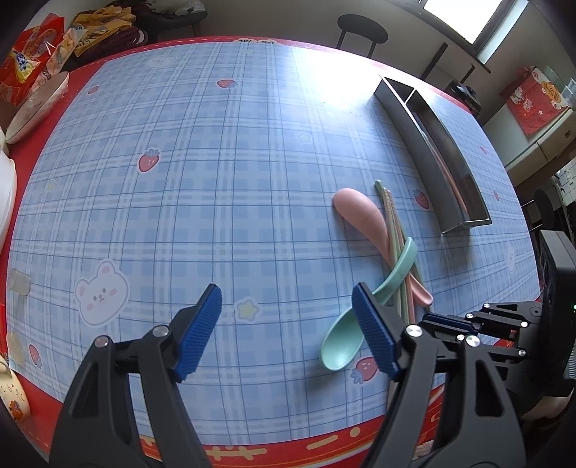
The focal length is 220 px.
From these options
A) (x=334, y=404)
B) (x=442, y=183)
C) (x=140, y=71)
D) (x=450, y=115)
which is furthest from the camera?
(x=450, y=115)

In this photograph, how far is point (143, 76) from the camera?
0.798 feet

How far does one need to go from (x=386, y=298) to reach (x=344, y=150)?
0.174 metres

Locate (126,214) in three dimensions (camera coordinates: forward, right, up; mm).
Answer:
(170, -153, 17)

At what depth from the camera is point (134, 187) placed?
0.592 feet

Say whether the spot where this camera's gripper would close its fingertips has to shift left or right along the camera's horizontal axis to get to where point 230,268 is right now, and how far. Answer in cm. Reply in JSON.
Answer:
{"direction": "left", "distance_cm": 4.6}

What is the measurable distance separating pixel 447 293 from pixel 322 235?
0.174m

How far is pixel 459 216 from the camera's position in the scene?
0.203m

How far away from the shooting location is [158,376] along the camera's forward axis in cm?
4.8

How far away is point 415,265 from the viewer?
0.672 ft

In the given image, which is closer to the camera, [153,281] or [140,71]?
[153,281]

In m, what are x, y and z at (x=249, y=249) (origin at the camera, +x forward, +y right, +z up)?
(0.184, -0.032, -0.015)

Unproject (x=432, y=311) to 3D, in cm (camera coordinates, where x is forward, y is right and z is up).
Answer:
(19.6, 16.0, -8.8)

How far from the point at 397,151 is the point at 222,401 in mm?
354

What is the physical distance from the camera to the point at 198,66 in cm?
26.9

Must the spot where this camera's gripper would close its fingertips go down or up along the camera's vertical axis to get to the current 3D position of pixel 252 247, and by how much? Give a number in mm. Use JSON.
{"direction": "up", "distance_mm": 22}

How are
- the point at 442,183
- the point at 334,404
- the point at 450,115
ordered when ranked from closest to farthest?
the point at 334,404, the point at 442,183, the point at 450,115

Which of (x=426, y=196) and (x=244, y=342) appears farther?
(x=426, y=196)

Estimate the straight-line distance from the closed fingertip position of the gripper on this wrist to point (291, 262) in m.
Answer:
0.057

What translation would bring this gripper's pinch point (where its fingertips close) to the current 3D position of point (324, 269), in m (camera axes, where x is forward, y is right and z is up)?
(0.060, 0.033, 0.002)

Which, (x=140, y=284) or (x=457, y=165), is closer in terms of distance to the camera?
(x=140, y=284)

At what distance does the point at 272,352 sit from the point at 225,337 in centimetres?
3.9

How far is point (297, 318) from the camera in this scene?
171 mm

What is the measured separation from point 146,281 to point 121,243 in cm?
4.6

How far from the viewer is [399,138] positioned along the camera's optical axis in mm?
287

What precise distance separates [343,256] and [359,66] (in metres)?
0.432

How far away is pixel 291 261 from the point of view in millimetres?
187
